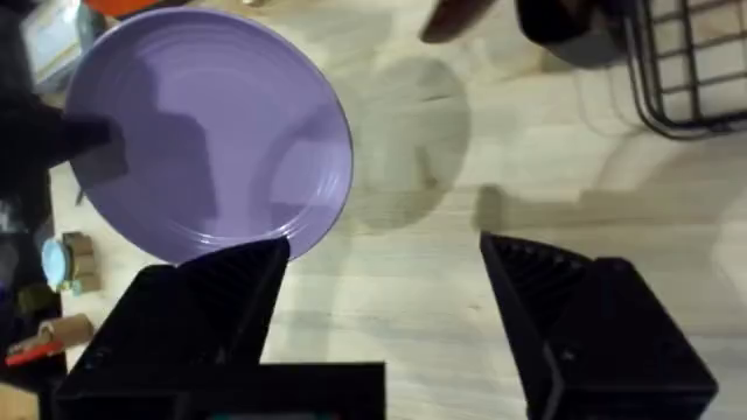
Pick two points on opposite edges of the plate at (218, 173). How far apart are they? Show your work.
Actual size ~ 15.2 cm
Edges: (113, 136), (347, 129)
Size in pixels = sqrt((347 - 113)**2 + (136 - 129)**2) = 234 px
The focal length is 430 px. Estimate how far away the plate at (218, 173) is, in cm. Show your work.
Depth = focal length * actual size / size in pixels = 430 * 15.2 / 234 = 27.9 cm
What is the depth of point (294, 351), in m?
0.55
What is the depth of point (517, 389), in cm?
41.1
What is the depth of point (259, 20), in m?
0.54
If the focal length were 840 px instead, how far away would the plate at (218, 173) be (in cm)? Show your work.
Depth = focal length * actual size / size in pixels = 840 * 15.2 / 234 = 54.6 cm
